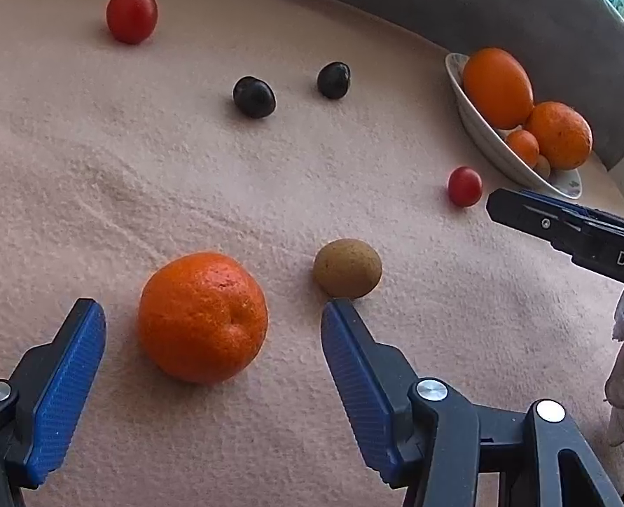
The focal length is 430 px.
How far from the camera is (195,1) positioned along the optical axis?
0.263 m

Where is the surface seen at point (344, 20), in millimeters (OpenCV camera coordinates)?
(38, -207, 349)

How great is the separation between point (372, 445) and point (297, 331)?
0.083m

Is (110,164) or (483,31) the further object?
(483,31)

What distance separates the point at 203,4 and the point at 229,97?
0.108 m

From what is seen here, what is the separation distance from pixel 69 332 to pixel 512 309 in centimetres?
23.4

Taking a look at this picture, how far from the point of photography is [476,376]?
19.3 centimetres

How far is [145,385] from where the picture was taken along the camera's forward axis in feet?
0.401

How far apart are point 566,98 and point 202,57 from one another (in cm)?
47.5

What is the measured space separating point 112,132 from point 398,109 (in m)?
0.212

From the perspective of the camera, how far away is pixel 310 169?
0.720 feet

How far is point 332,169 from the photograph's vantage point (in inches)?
8.97

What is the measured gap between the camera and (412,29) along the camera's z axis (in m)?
0.377

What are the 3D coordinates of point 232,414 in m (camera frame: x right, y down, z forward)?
(-0.024, 0.053, 0.132)

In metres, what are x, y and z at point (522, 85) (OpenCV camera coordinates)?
(0.196, -0.138, 0.334)

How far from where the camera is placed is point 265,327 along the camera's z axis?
0.132 m

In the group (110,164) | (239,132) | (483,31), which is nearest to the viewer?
(110,164)

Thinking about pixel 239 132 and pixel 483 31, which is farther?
pixel 483 31

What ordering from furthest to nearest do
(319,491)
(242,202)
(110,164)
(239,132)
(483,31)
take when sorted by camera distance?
1. (483,31)
2. (239,132)
3. (242,202)
4. (110,164)
5. (319,491)

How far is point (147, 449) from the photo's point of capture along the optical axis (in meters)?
0.112

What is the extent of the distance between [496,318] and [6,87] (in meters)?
0.279

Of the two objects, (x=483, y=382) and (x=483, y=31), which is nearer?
(x=483, y=382)

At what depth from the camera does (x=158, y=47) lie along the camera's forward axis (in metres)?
0.217
